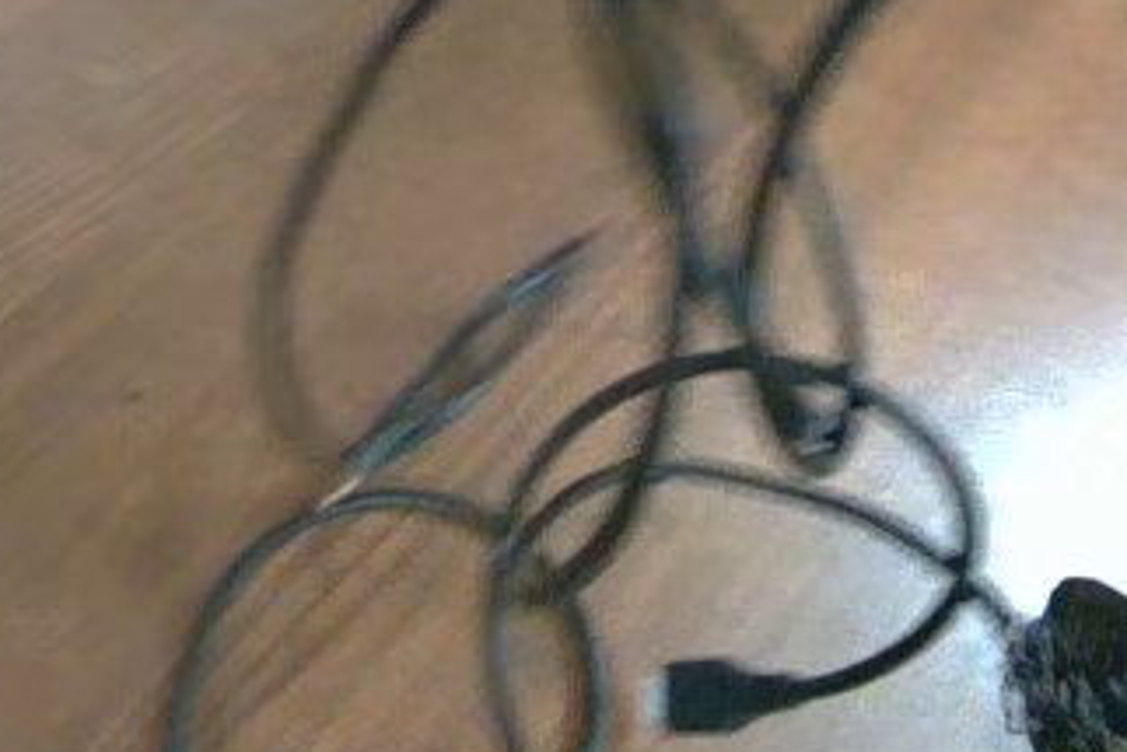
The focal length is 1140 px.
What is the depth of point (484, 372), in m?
0.408
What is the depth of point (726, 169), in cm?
47.4
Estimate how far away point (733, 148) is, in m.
0.480
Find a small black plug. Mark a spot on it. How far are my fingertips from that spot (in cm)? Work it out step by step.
Where the fingertips would meet: at (498, 631), depth ≈ 9.5 cm
Small black plug: at (712, 697), depth ≈ 35.6 cm
Ahead = object depth − fingertip depth = 35.6 − 9.5 = 26.1 cm
Right of the fingertips ≈ 6.4 cm
Down from the fingertips ≈ 11.3 cm
Total distance = √(ahead² + right² + down²) = √(26.1² + 6.4² + 11.3²) = 29.2 cm
